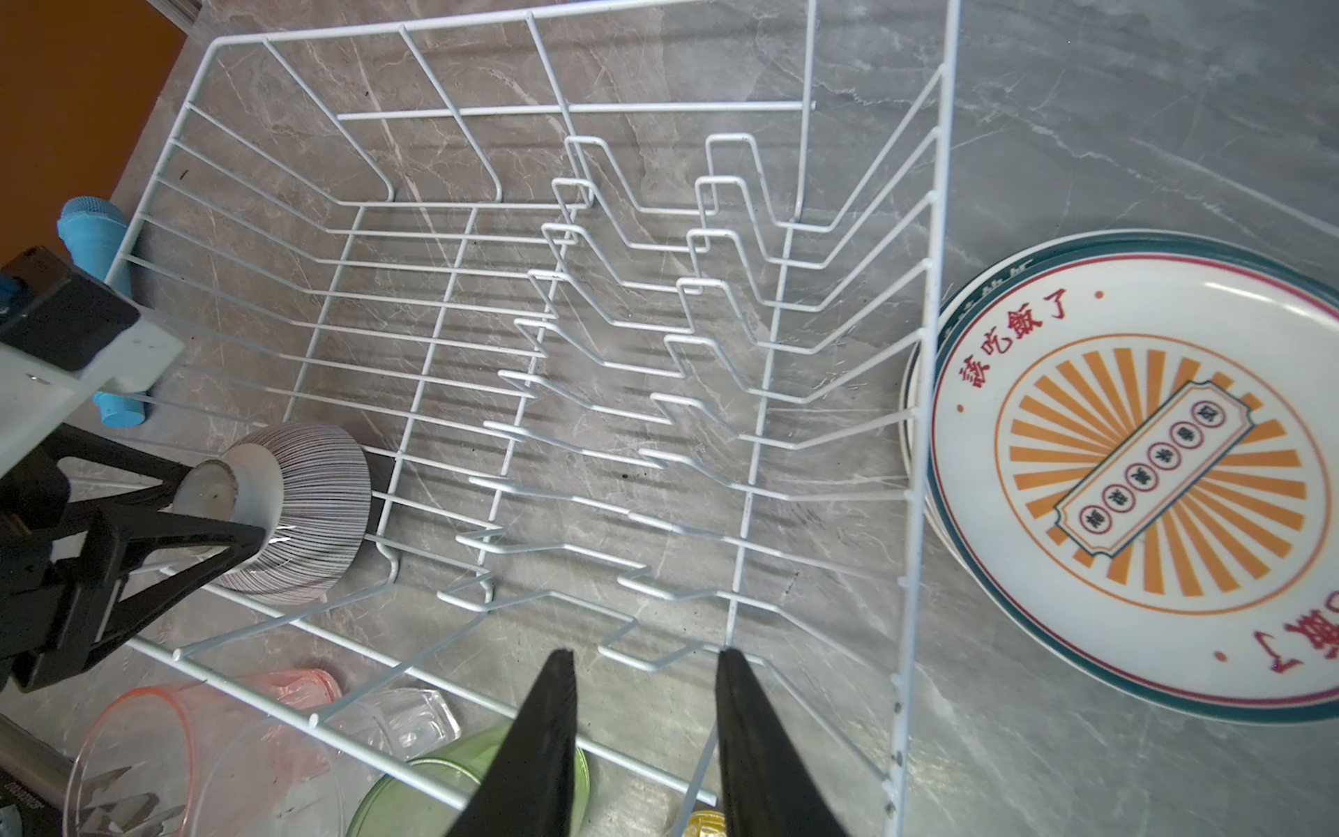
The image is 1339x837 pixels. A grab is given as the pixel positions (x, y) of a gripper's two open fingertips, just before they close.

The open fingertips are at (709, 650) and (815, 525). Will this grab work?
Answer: Yes

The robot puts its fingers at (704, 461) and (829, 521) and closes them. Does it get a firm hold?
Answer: Yes

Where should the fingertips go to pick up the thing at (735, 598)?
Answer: [[686, 582], [809, 482]]

